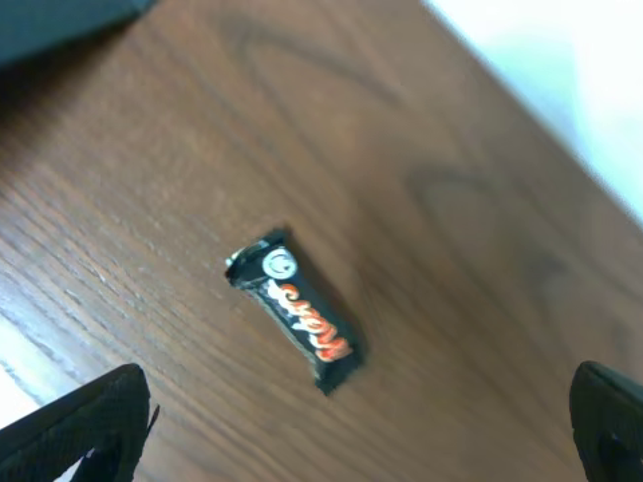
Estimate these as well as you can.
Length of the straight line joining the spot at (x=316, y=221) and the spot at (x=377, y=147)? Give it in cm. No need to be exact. 6 centimetres
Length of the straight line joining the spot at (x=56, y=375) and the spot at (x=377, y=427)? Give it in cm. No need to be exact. 16 centimetres
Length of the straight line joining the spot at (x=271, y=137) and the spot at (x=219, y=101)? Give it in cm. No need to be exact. 3 centimetres
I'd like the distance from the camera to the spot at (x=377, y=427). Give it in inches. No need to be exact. 9 inches
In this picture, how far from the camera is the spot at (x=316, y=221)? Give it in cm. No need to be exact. 24 centimetres
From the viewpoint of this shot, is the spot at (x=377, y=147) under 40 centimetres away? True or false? True
